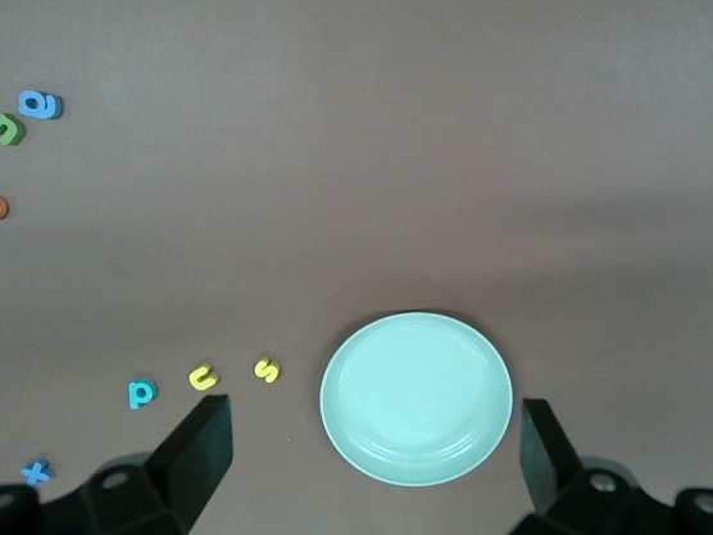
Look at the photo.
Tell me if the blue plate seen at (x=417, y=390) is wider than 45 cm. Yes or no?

no

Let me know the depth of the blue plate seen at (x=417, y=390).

Depth: 52.7 cm.

